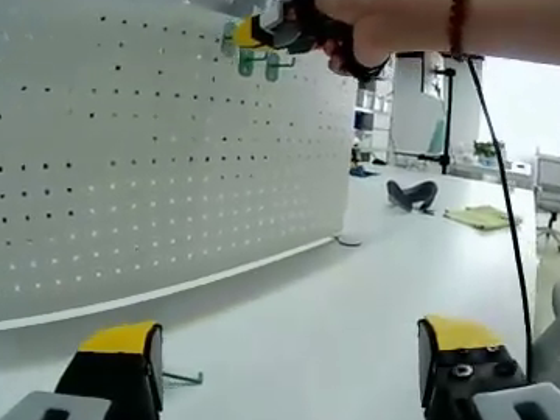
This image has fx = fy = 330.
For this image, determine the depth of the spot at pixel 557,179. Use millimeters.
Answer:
2747 millimeters.
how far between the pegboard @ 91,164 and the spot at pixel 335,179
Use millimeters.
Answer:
458 millimeters.
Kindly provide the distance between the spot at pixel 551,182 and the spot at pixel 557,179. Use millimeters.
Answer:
95 millimeters.
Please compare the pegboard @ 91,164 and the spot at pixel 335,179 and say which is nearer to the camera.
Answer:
The pegboard @ 91,164.
